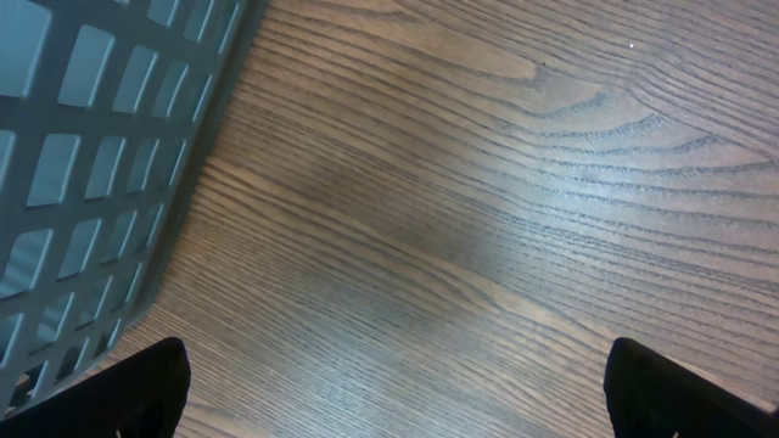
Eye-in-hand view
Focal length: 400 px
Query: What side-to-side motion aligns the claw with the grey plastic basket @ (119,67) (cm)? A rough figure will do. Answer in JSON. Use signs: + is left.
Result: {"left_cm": 10}
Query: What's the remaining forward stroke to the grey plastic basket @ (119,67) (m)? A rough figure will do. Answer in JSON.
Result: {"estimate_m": 0.08}
